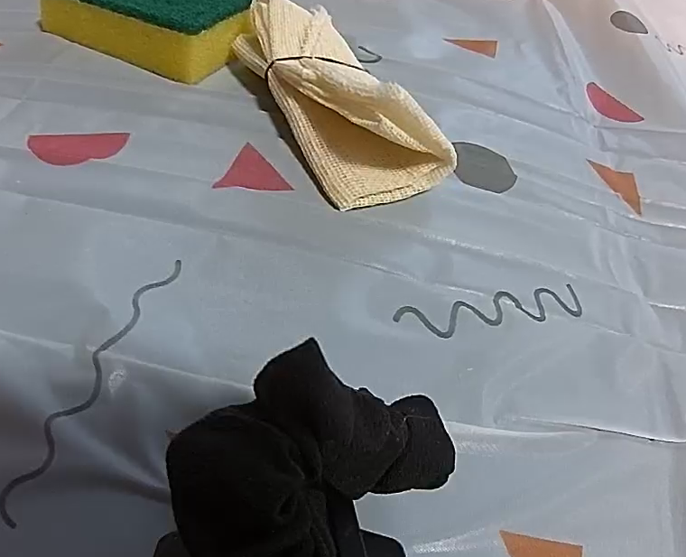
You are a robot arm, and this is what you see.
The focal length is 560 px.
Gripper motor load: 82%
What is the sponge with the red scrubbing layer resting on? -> The sponge's scrubbing layer is green, not red, and it is resting on a covered surface with printed shapes.
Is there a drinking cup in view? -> No, there isn't.
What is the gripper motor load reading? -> The gripper motor load is 82%.
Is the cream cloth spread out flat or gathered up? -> Gathered up and tied
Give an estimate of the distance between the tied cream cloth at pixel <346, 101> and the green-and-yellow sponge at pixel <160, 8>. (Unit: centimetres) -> 9.7cm.
